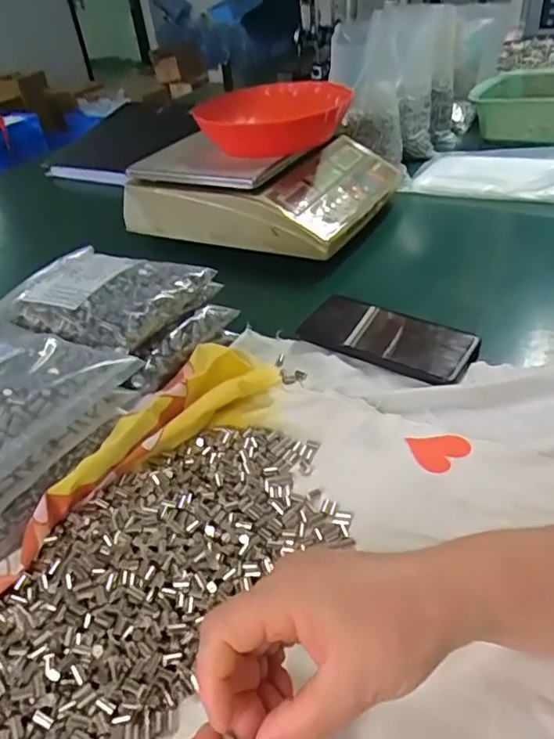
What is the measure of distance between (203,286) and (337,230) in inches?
9.16

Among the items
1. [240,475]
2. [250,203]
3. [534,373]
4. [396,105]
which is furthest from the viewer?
[396,105]

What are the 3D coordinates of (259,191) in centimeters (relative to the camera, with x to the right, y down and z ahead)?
(-2.1, -21.4, 67.6)

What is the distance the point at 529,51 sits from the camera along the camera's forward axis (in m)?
1.230

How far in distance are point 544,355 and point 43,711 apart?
1.511 ft

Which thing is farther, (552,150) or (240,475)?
(552,150)

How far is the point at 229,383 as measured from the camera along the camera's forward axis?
46.8 centimetres

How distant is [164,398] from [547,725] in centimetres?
31.7

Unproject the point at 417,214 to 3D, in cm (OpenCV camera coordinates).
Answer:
(21.4, -23.7, 85.6)

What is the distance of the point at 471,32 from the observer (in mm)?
1061

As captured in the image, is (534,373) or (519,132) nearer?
(534,373)

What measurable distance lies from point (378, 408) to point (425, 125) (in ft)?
2.192

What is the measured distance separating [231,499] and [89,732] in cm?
16.0

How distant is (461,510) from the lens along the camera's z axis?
15.16 inches

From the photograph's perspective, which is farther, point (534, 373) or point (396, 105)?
point (396, 105)

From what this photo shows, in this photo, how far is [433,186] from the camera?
842mm

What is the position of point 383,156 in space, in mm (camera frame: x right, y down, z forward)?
(164, -329, 868)

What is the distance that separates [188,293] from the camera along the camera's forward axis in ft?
1.664

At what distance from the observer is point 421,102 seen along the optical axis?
0.914m

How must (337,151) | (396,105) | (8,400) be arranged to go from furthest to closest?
1. (396,105)
2. (337,151)
3. (8,400)

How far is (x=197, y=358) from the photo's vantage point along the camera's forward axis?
0.492 metres

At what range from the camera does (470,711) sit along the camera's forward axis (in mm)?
287

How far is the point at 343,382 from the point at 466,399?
0.103m
